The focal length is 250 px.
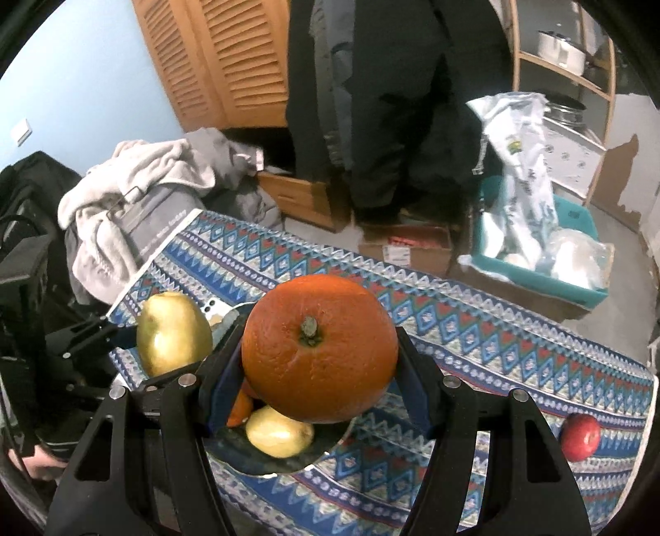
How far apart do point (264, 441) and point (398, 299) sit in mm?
257

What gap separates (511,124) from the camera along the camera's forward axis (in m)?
0.293

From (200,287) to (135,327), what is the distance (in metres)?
0.300

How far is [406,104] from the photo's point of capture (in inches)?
14.40

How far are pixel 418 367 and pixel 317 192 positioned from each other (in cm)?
79.7

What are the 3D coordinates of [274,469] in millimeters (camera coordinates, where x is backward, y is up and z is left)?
(-237, -249, 55)

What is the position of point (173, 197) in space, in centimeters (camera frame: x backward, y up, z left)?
(-53.4, 16.9, 35.8)

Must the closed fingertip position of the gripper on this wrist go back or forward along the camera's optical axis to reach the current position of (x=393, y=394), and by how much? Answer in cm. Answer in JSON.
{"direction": "forward", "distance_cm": 13.5}

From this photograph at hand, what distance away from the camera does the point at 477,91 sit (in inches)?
12.69

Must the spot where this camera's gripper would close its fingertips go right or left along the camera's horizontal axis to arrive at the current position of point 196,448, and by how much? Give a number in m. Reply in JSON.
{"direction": "left", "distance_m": 0.032}

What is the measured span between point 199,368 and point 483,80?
0.579 m

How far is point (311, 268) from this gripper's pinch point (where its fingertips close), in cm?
28.6

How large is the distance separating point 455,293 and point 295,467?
0.302 metres

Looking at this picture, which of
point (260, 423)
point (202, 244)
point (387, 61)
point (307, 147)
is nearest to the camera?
point (260, 423)

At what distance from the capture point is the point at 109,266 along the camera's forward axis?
426 millimetres

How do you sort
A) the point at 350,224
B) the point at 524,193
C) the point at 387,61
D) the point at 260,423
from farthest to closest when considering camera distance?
the point at 350,224 > the point at 524,193 > the point at 387,61 > the point at 260,423

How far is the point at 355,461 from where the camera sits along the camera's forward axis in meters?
0.220

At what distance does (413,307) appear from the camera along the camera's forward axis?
0.330 metres

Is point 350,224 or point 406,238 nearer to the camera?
point 406,238

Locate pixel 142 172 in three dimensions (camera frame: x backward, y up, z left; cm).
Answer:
(-46.5, 22.4, 41.9)

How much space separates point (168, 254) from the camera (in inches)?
19.38

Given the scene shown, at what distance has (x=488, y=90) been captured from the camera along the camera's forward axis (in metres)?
0.320

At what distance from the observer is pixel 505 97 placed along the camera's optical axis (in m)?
0.274

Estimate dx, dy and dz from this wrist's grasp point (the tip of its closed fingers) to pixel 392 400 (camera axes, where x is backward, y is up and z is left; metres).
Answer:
(-0.131, -0.121, -0.085)

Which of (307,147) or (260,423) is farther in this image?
(307,147)

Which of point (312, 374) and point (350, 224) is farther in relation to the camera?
point (350, 224)

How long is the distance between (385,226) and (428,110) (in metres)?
0.421
